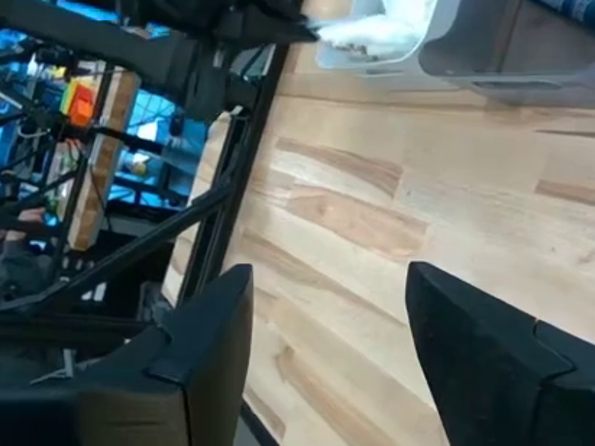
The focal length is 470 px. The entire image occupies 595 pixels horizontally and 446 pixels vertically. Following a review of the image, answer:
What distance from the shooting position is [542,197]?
32.9 centimetres

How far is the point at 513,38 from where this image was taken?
1.208ft

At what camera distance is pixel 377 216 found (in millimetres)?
456

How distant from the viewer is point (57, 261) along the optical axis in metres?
1.619

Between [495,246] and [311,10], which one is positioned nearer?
[495,246]

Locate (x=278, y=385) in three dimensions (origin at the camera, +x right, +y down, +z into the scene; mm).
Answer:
(-21, 179, 528)

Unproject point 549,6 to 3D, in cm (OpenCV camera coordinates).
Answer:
(18.1, -15.5, 33.4)

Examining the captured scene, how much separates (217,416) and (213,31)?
324 mm

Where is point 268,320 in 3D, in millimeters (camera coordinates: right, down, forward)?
(-34, 116, 568)

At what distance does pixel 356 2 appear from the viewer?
1.495 feet

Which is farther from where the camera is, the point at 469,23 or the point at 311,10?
the point at 311,10

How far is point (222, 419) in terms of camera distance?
0.078 metres

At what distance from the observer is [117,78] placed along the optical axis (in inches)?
59.82

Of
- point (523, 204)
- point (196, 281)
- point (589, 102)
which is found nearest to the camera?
point (589, 102)

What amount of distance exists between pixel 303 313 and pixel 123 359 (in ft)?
1.508

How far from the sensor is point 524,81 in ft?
0.919

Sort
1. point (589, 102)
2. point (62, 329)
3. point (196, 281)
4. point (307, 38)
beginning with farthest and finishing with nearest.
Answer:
point (196, 281), point (62, 329), point (307, 38), point (589, 102)

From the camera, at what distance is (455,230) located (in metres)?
0.382

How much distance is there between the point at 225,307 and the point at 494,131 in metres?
0.342

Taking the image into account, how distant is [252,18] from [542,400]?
1.133 feet

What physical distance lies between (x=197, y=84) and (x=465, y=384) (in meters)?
0.302

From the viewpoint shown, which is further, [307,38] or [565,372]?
[307,38]

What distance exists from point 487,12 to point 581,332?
23.9 cm
